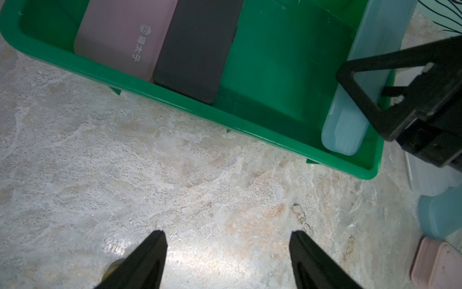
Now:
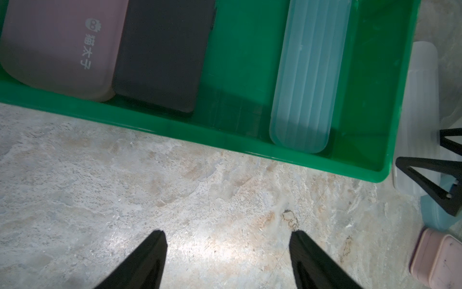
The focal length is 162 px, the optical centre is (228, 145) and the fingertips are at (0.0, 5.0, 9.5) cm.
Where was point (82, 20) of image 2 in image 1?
[138, 25]
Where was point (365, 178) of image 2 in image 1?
[356, 173]
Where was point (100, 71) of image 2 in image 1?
[146, 64]
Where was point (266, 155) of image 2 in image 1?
[273, 141]
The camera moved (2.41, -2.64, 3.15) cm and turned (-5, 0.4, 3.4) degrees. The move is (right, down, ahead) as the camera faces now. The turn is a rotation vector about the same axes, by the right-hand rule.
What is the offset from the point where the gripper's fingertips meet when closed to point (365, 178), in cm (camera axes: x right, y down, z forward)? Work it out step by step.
Match in image 1: (356, 173)
Lens distortion: small
Corrected for the turn = (356, 173) rotated by (5, -0.4, -3.4) degrees = (354, 151)
Parallax in y = 151 - 178 = -27 px
Pixels from centre = 151 - 145 = 6 px
Depth = (focal length · move down - pixels from centre · move ahead) / parallax = (162 · (-2.64) - 6 · 3.15) / (-27) = (-427.68 - 18.9) / (-27) = -446.58 / (-27) = 16.5 cm
Right of the camera ≈ 14.0 cm
Down from the camera ≈ 3.2 cm
From the fingertips = (right, down, depth) - fingertips = (14.0, 3.2, 16.5) - (0.0, 5.0, 9.5) = (14.0, -1.8, 7.0) cm
Would closing now pinch that exact spot? no
